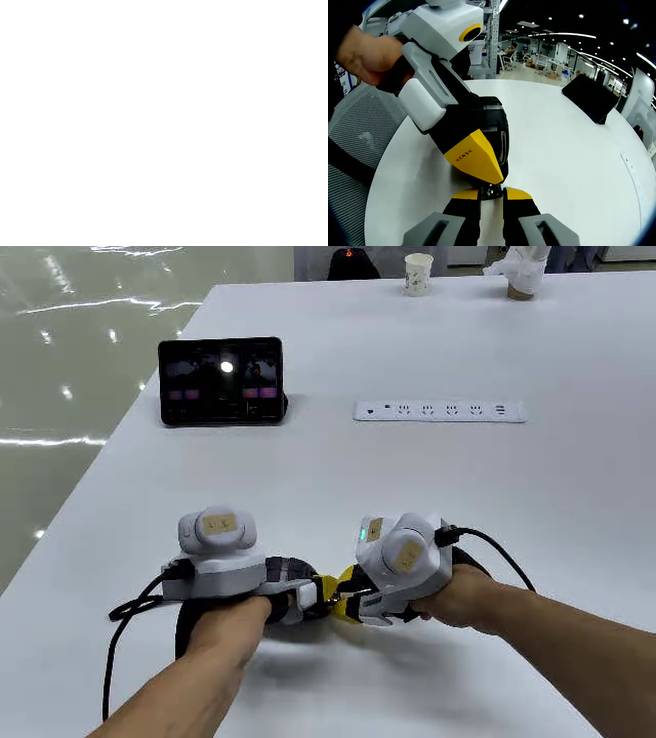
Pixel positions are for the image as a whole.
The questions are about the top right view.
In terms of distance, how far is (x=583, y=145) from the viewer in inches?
7.40

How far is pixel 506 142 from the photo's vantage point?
0.331 feet

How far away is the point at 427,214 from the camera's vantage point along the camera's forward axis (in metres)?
0.088

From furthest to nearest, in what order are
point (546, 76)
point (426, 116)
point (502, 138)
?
point (546, 76) → point (502, 138) → point (426, 116)

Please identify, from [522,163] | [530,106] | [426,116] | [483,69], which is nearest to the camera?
[426,116]

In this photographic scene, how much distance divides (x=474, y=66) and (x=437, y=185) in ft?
3.487

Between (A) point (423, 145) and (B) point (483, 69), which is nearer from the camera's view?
(A) point (423, 145)

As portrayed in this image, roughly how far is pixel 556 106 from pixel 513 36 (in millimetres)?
5773

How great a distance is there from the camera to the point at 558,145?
188 millimetres

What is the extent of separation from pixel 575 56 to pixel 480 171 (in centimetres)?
598.7

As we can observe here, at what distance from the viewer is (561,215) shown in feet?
0.292

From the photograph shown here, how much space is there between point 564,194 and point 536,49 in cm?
601.7

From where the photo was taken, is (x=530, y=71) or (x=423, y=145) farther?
(x=530, y=71)

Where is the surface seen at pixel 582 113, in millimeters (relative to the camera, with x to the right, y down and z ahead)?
(314, -40, 306)

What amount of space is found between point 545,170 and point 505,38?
19.513 feet

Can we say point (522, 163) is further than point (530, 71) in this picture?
No

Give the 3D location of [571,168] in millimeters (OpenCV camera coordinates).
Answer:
(135, 74, 147)

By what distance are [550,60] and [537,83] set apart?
436.2 cm

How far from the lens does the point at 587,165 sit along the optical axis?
0.484ft

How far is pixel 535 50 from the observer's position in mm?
4432

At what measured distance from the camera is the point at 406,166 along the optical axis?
0.137 metres

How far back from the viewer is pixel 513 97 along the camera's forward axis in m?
0.340

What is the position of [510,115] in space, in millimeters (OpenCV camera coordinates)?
(41, -16, 254)
